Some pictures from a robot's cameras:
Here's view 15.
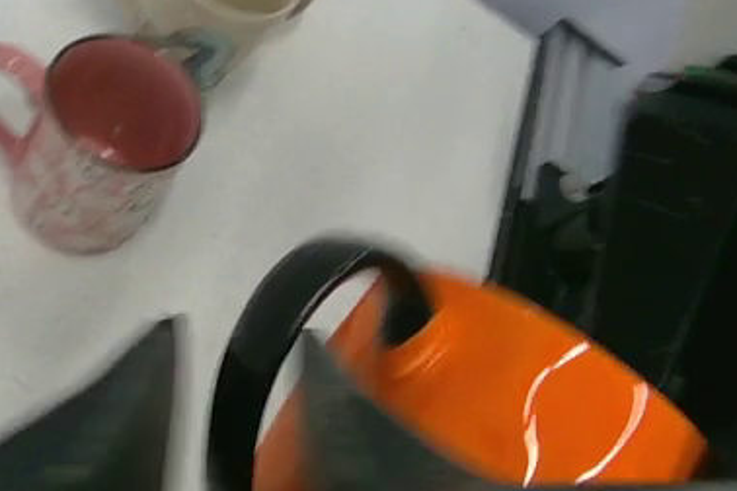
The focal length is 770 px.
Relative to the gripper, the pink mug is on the left.
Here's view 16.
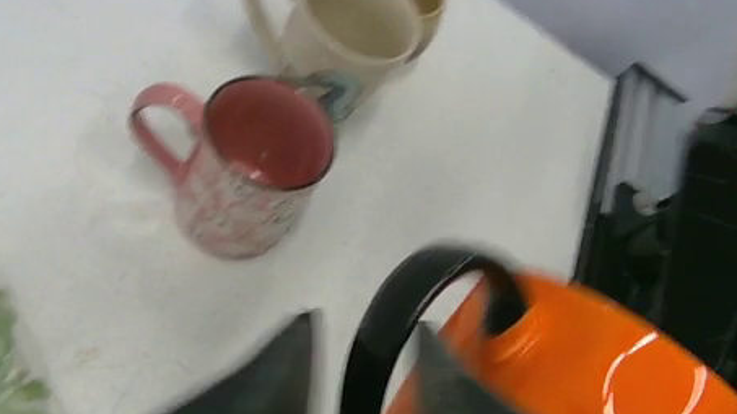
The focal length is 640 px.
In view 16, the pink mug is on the left.
